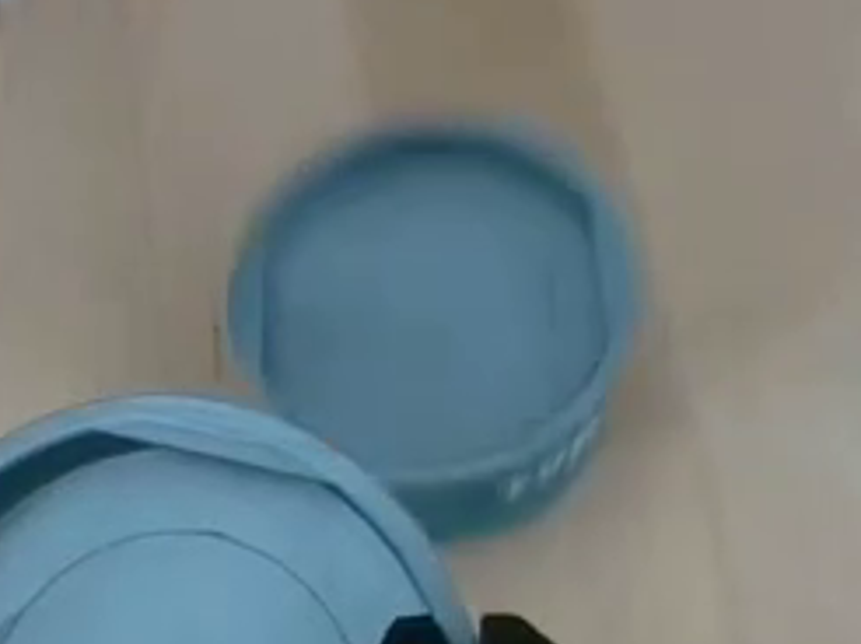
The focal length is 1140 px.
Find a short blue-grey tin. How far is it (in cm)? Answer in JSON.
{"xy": [435, 292], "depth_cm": 18.6}
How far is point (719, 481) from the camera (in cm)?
19.5
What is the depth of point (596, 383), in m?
0.169
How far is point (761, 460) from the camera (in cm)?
19.5
